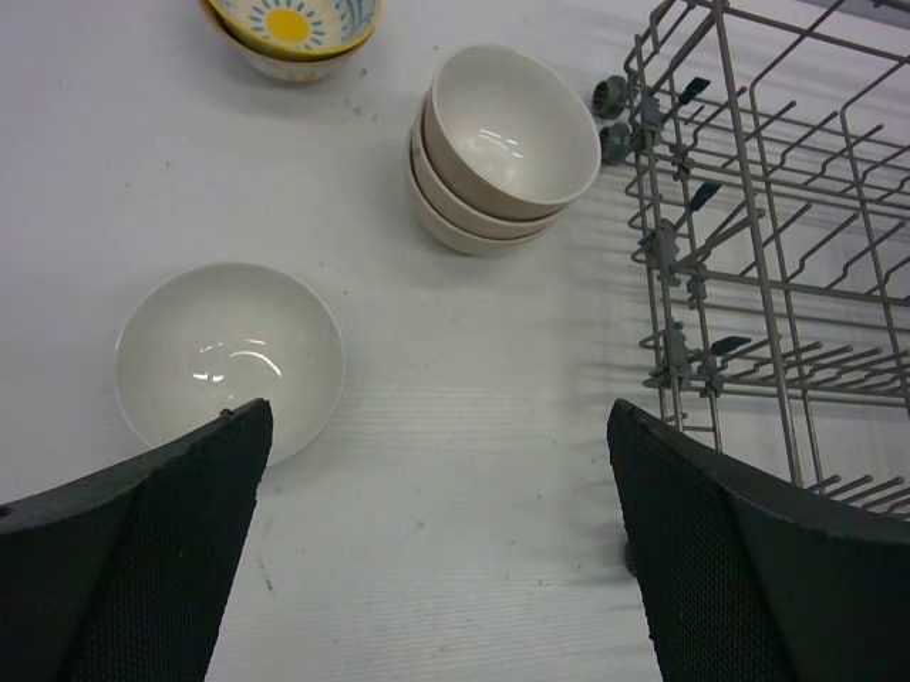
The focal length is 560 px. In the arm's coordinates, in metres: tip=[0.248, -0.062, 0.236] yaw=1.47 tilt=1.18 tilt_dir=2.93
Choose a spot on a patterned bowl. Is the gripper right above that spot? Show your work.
Patterned bowl: pixel (286, 29)
Spot straight below the gripper: (356, 493)
Offset right in the image ≈ -0.075 m
Offset up in the image ≈ 0.324 m
Image right, in the arm's axes = (cos(yaw), sin(yaw)) = (cos(1.47), sin(1.47)) = (0.101, 0.995)
Image up, in the arm's axes = (-sin(yaw), cos(yaw)) = (-0.995, 0.101)
Move = offset right * image right + offset up * image up = -0.075 * (0.101, 0.995) + 0.324 * (-0.995, 0.101) = (-0.330, -0.042) m
Goal = tip + move = (0.248, -0.062) + (-0.330, -0.042) = (-0.082, -0.104) m
Distance to move = sqrt((-0.330)^2 + (-0.042)^2) = 0.333 m
Lined up (within 0.02 m)? 0.333 >= 0.02, so no
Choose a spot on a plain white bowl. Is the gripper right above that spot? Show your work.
Plain white bowl: pixel (452, 209)
Spot straight below the gripper: (356, 493)
Offset right in the image ≈ 0.040 m
Offset up in the image ≈ 0.162 m
Image right, in the arm's axes = (cos(yaw), sin(yaw)) = (cos(1.47), sin(1.47)) = (0.101, 0.995)
Image up, in the arm's axes = (-sin(yaw), cos(yaw)) = (-0.995, 0.101)
Move = offset right * image right + offset up * image up = 0.040 * (0.101, 0.995) + 0.162 * (-0.995, 0.101) = (-0.157, 0.056) m
Goal = tip + move = (0.248, -0.062) + (-0.157, 0.056) = (0.091, -0.006) m
Distance to move = sqrt((-0.157)^2 + 0.056^2) = 0.167 m
Lined up (within 0.02 m)? 0.167 >= 0.02, so no
